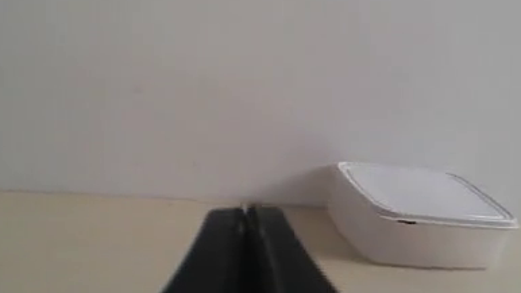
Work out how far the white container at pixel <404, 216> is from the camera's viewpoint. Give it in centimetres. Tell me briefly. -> The distance between the lens and the white container at pixel <404, 216> is 68.6 cm.
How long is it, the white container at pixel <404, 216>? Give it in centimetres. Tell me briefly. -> The longest measurement of the white container at pixel <404, 216> is around 20.2 cm.
